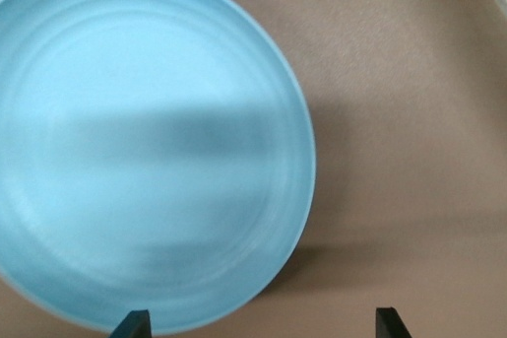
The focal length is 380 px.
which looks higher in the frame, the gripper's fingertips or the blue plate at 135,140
the blue plate at 135,140

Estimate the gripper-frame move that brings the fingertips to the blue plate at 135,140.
7.9 centimeters left, then 7.3 centimeters up, then 6.7 centimeters forward

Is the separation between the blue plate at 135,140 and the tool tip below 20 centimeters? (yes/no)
yes

